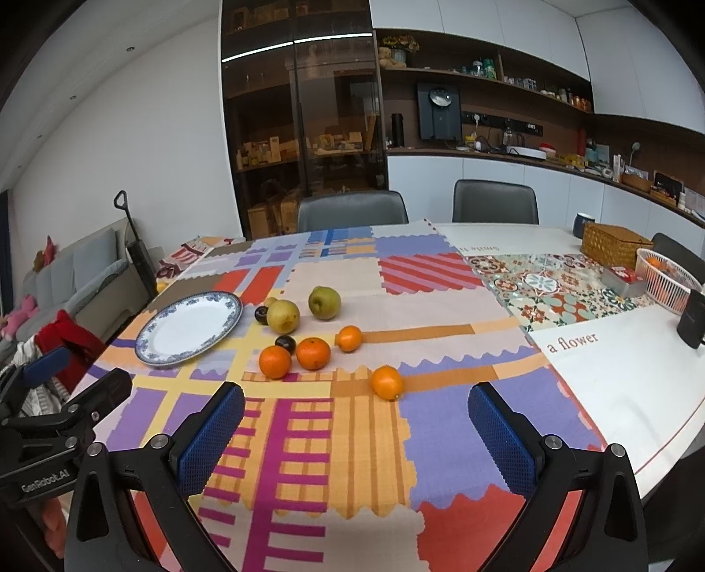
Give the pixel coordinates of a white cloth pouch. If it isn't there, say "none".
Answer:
none
The oranges located at (x=386, y=380) and the point at (x=418, y=287): which of them is farther from the lens? If it isn't there, say "none".
Answer:
the point at (x=418, y=287)
Give me the range from the camera to the point at (x=351, y=220). Report lengths in cm.
Answer:
87.1 cm
Can you tell how far the point at (x=139, y=324) is from the camera, in cm?
Answer:
43.6 cm
